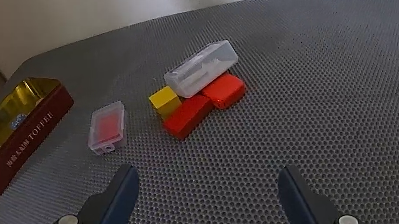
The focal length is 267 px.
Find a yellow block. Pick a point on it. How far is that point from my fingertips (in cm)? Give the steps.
Where the fingertips would meet: pixel (215, 168), depth ~ 12.9 cm
Yellow block: pixel (164, 98), depth ~ 32.9 cm
Forward = object depth - fingertip depth = 32.9 - 12.9 = 20.0 cm
Right of the fingertips ~ -6.2 cm
Down from the fingertips ~ -3.2 cm
Straight-line distance = sqrt(forward**2 + right**2 + down**2) = sqrt(20.0**2 + (-6.2)**2 + (-3.2)**2) = 21.2 cm
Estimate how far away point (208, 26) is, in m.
0.517
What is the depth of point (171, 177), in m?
0.285
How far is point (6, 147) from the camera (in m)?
0.348
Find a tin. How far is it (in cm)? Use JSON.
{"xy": [38, 140], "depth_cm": 39.9}
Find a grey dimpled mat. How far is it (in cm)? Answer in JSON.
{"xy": [342, 100], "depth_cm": 29.3}
